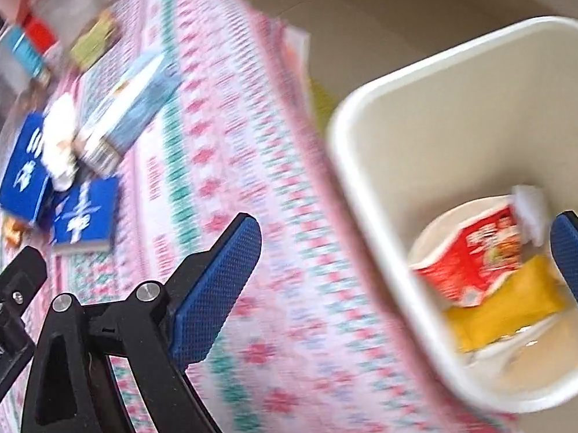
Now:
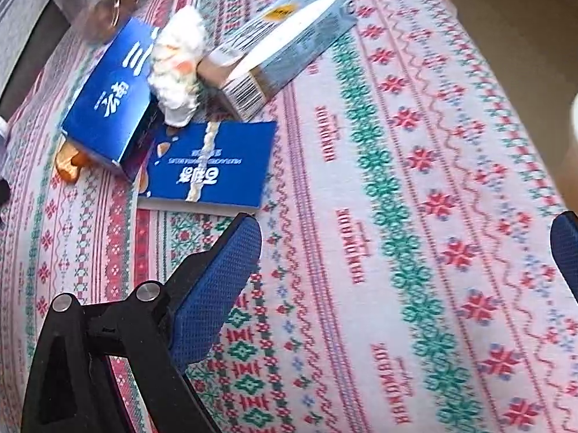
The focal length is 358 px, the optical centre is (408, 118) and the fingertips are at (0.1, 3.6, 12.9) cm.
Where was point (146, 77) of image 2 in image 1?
[41, 157]
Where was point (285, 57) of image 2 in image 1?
[122, 124]
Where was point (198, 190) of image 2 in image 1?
[78, 234]
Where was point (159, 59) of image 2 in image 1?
[45, 141]
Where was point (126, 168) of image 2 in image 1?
[44, 226]
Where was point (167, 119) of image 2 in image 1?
[55, 186]
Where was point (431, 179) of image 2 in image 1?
[214, 203]
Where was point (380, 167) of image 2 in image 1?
[183, 199]
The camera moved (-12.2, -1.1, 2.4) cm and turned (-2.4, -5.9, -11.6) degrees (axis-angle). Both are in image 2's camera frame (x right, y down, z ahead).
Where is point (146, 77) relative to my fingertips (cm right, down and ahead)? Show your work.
Match in image 1: (41, 157)
Lens distortion: too large to triangulate
Estimated depth ≈ 18.2 cm
Right of the camera ≈ -16.7 cm
Down from the camera ≈ -2.6 cm
Offset = (right, down, depth) − fingertips = (-16.7, -2.6, 18.2) − (0.1, 3.6, 12.9) = (-16.8, -6.2, 5.3) cm
Would closing now pinch that exact spot? no
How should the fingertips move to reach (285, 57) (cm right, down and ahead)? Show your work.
Match in image 1: (122, 124)
Lens distortion: too large to triangulate
Estimated depth ≈ 21.9 cm
Right of the camera ≈ -8.0 cm
Down from the camera ≈ -3.9 cm
Offset = (right, down, depth) − fingertips = (-8.0, -3.9, 21.9) − (0.1, 3.6, 12.9) = (-8.1, -7.5, 9.0) cm
Would closing now pinch that exact spot? no
